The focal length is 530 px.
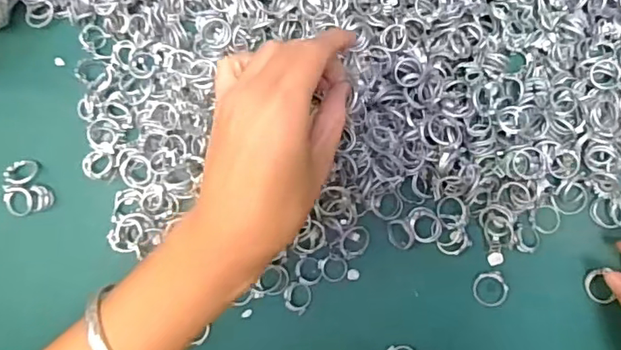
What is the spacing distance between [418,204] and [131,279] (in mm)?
179

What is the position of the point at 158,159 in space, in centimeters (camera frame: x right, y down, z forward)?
(-10.1, -1.2, 37.0)

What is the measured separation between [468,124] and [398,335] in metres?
0.14

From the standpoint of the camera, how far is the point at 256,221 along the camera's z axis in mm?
258

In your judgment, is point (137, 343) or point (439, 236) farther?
point (439, 236)

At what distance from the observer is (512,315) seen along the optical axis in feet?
1.13

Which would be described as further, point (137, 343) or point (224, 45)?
point (224, 45)

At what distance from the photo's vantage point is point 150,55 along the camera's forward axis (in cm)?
38.4

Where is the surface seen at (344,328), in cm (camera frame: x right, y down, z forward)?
(2.4, 9.8, 35.6)

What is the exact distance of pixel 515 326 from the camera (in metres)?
0.35

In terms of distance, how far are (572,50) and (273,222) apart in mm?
242

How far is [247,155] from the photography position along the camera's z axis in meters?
0.25

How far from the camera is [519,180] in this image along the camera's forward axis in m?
0.34

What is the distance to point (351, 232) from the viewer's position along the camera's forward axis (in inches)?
13.99

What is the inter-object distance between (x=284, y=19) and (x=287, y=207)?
153mm

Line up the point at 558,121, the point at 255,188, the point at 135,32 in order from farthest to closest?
the point at 135,32 > the point at 558,121 > the point at 255,188

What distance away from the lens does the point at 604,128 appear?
0.33 m

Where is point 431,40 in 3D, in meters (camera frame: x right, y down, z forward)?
(0.085, -0.093, 0.355)

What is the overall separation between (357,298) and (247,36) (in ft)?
0.64

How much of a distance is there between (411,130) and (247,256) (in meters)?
0.14

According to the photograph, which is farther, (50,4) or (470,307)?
(50,4)

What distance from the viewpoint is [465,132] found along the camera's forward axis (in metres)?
0.35

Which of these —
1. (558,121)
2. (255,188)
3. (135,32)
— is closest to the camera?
(255,188)
